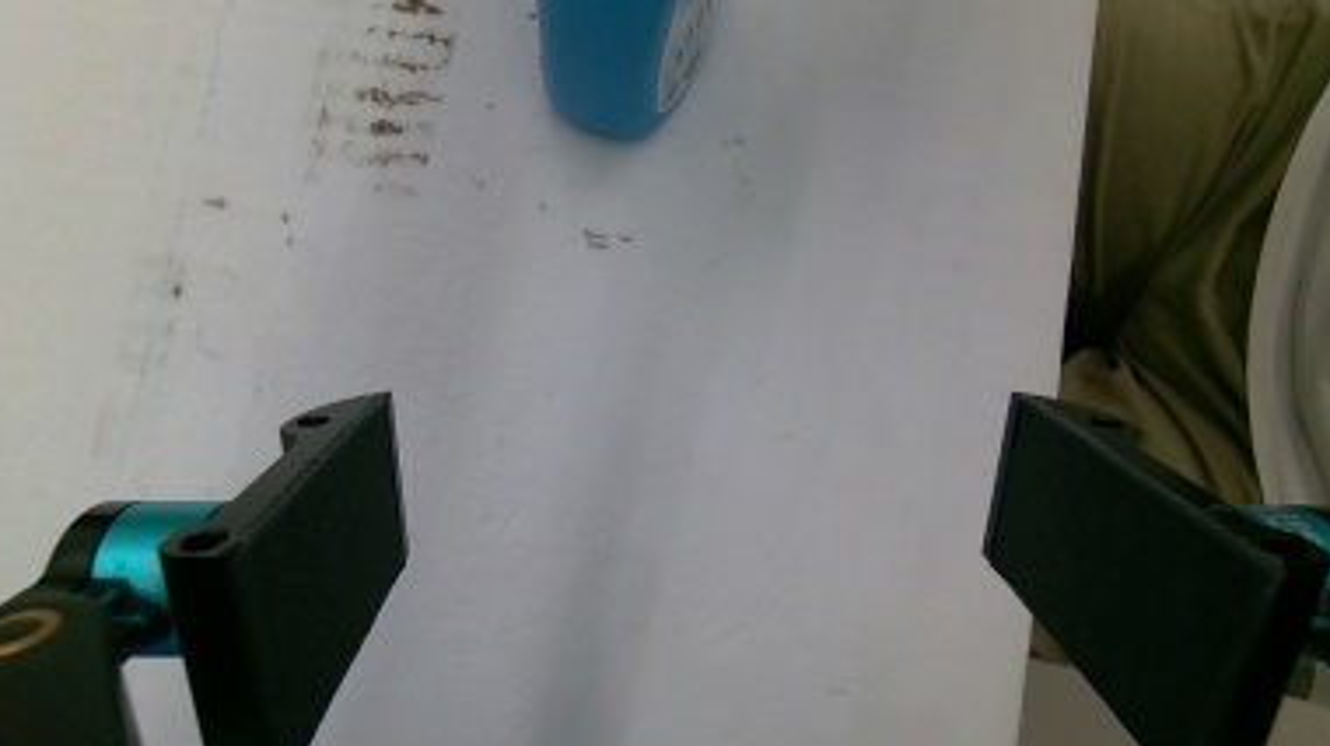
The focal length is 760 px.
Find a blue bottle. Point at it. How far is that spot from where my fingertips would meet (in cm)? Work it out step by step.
Where the fingertips would meet: pixel (695, 470), depth ~ 11.4 cm
Blue bottle: pixel (621, 43), depth ~ 20.5 cm
Ahead = object depth - fingertip depth = 20.5 - 11.4 = 9.1 cm
Right of the fingertips ~ -1.2 cm
Down from the fingertips ~ -10.9 cm
Distance = sqrt(ahead**2 + right**2 + down**2) = sqrt(9.1**2 + (-1.2)**2 + (-10.9)**2) = 14.2 cm
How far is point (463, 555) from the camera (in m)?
0.242
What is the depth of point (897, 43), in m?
0.268
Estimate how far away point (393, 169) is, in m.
0.254
